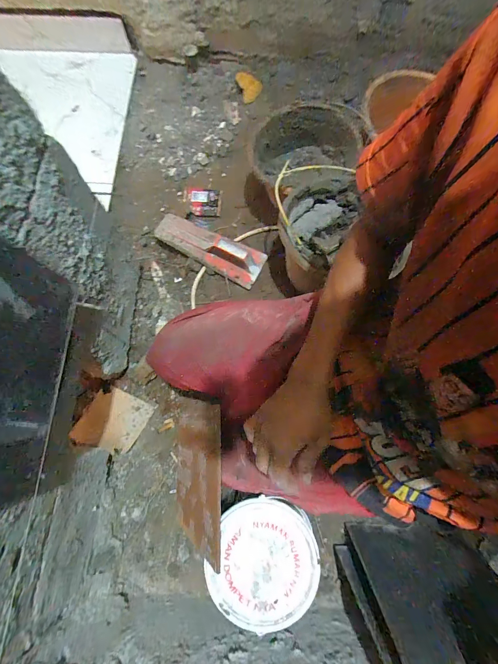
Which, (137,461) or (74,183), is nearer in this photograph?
(74,183)

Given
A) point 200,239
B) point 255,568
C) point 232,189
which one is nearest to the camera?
point 255,568

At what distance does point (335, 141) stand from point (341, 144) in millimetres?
19

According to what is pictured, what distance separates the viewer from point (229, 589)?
46.3 cm

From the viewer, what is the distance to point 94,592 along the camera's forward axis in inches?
22.15

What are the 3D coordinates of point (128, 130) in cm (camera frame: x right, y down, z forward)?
(-34.8, -58.3, 86.7)

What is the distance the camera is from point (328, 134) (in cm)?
75.7

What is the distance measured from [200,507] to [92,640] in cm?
26.1

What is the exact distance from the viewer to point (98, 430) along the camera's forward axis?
0.678 meters

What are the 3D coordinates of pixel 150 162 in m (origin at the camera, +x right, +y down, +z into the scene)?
(-0.290, -0.498, 0.883)

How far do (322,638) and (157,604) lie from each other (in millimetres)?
304

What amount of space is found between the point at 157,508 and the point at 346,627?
16.91 inches

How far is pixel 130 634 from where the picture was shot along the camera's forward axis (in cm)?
49.8

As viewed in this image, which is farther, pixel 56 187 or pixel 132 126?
pixel 132 126

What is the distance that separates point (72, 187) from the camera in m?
0.458

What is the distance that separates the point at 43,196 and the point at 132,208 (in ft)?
1.558

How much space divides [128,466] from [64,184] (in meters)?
0.580

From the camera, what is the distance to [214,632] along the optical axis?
0.512 metres

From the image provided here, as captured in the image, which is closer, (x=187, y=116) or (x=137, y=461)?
(x=137, y=461)

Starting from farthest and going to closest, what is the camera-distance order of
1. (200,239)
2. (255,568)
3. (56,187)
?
(200,239)
(255,568)
(56,187)

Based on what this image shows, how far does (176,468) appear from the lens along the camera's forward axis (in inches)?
27.08

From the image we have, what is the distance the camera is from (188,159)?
0.885 meters

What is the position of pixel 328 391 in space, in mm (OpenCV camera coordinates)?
(112, 84, 425)
